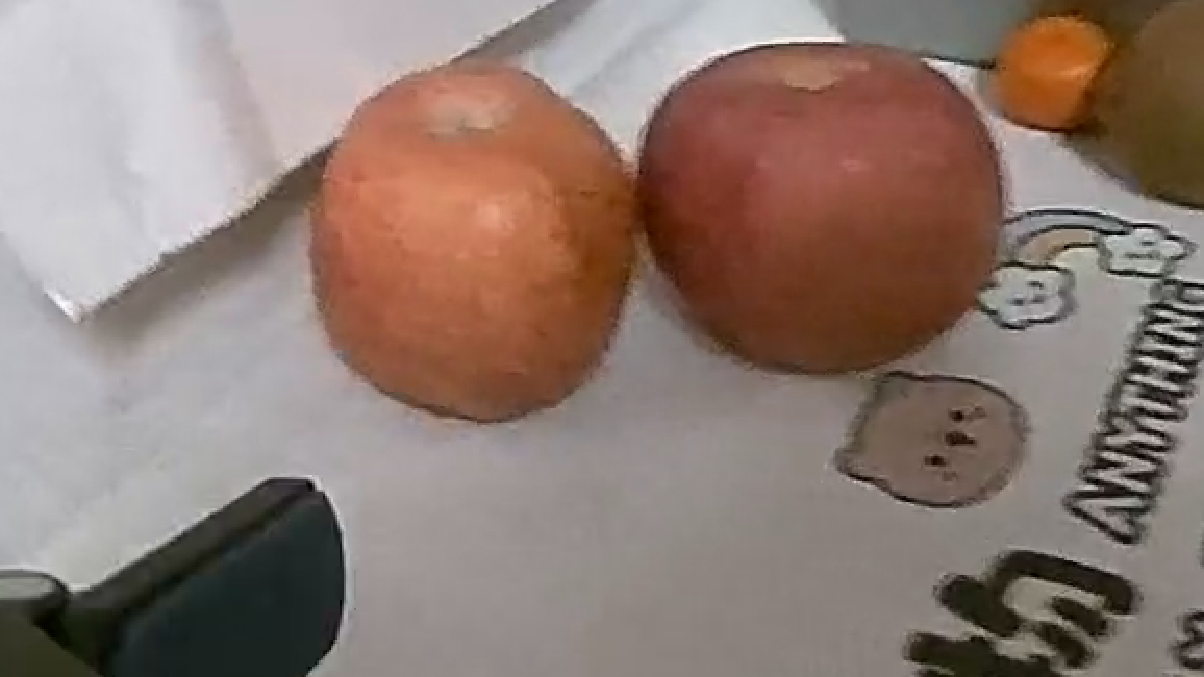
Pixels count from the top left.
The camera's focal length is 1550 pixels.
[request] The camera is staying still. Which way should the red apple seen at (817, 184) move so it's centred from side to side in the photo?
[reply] Left
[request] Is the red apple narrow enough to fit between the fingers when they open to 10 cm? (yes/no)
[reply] Yes
